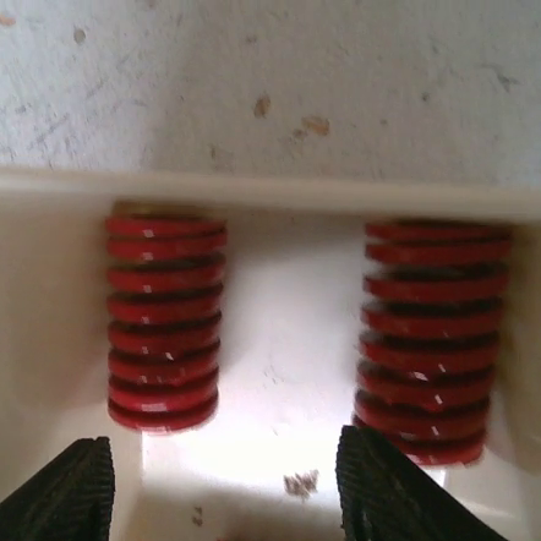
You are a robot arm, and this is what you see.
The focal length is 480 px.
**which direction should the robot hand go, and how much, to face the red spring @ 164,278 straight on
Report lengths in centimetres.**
1.2 left / 2.8 up

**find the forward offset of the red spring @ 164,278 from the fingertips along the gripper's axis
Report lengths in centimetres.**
2.4

